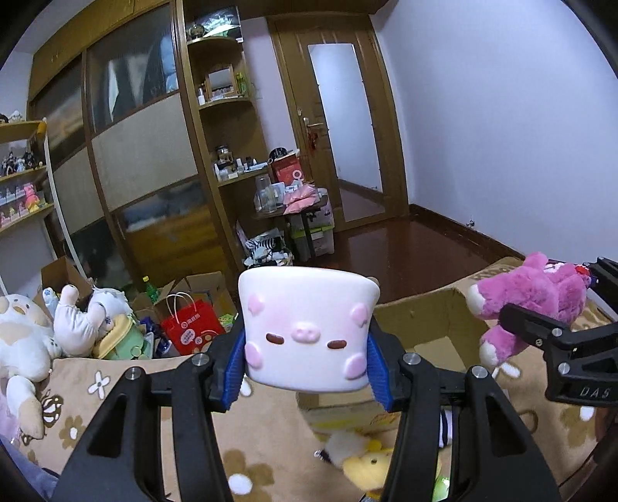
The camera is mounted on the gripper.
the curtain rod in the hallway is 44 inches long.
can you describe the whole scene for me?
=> a black two-jaw gripper is holding a pale toy with a face on it over a beige, flower-patterned blanket, with another black robot arm holding something pink and fuzzy on the right. there are plush toys and bags on the left and an open cardboard box in the middle. behind that is a room with a tall wardrobe, shelves, a dark shiny floor and a brown door.
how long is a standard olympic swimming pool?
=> it's 50 meters long.
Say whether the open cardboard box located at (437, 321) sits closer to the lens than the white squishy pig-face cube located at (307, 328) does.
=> No.
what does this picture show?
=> a robot gripper holding up a soft-looking toy in a cluttered bedroom-like room, with another robot arm at the right edge.
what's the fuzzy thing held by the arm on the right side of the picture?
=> it's a pink plush toy.
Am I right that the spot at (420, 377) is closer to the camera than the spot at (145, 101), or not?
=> Yes.
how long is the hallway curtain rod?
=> 44 inches
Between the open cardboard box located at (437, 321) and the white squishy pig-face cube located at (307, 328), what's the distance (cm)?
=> About 33.1 cm.
